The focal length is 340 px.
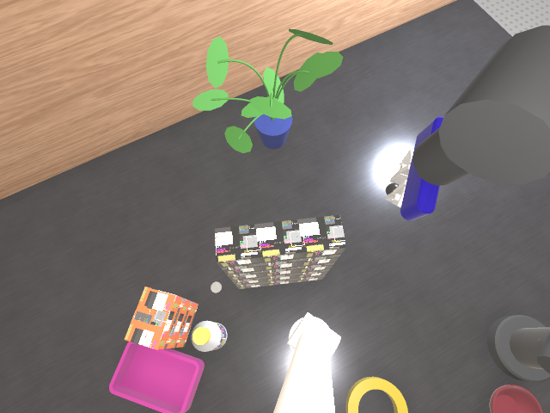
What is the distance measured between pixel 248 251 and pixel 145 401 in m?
0.401

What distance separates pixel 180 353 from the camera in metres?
0.699

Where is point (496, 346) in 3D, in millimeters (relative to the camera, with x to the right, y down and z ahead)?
(449, 283, 680)

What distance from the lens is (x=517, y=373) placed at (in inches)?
25.95

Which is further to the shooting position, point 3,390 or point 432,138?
point 3,390

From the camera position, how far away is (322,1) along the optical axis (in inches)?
31.94

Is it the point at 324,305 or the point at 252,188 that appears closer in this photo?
the point at 324,305

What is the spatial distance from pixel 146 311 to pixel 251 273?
0.624 feet

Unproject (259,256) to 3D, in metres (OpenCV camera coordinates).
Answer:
(-0.023, 0.072, 0.483)

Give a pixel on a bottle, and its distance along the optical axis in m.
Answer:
(209, 335), 0.596 m

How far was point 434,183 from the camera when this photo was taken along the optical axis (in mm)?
436

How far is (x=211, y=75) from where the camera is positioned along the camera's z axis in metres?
0.601

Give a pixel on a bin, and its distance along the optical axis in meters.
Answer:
(157,378), 0.692 meters

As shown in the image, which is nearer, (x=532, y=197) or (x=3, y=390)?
(x=3, y=390)

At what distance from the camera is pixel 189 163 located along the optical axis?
0.875 metres

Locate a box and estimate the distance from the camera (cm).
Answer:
(279,250), 48.5 cm

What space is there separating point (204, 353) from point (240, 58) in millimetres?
694

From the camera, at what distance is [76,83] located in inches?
26.75

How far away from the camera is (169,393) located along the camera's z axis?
0.681 meters

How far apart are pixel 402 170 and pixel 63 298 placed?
2.497ft
